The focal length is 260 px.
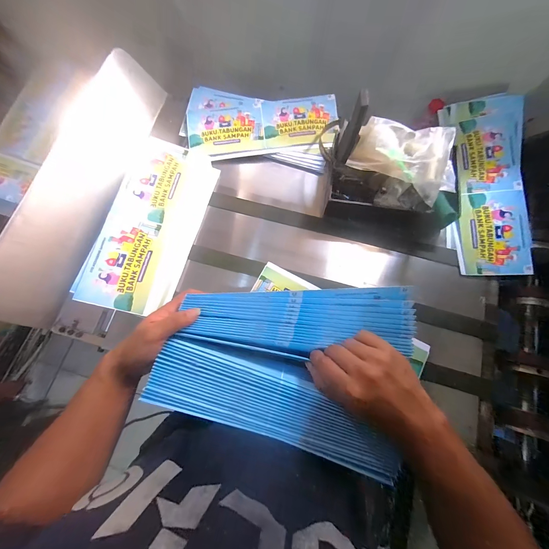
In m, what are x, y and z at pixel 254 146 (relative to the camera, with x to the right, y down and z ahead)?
(-0.040, -0.261, 0.528)

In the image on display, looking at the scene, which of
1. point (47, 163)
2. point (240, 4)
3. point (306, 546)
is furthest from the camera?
point (240, 4)

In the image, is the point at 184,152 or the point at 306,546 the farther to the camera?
the point at 184,152

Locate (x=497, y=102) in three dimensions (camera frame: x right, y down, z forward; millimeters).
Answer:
(434, -335, 505)

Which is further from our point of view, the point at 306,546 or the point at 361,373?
the point at 361,373

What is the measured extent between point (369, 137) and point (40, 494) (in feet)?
2.15

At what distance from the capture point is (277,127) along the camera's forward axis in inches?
20.89

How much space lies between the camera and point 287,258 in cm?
51.5

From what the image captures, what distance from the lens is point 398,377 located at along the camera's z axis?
0.874 feet

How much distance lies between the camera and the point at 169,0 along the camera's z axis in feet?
1.98

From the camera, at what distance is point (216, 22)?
0.62 m

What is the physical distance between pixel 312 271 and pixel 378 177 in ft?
0.67

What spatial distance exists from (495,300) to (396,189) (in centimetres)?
26.6

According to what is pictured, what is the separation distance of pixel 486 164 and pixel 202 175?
0.54 m

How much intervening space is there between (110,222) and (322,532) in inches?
19.18

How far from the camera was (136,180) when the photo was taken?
1.493ft

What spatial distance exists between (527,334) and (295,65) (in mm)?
773

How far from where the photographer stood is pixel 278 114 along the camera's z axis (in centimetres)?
53.3

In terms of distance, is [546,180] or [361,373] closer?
[361,373]

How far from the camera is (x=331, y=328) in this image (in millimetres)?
341

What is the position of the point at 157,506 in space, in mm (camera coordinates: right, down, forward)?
(-87, 172, 192)

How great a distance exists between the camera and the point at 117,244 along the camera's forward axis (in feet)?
1.41

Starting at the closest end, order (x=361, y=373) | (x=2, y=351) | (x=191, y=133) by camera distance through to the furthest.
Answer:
(x=361, y=373) < (x=191, y=133) < (x=2, y=351)
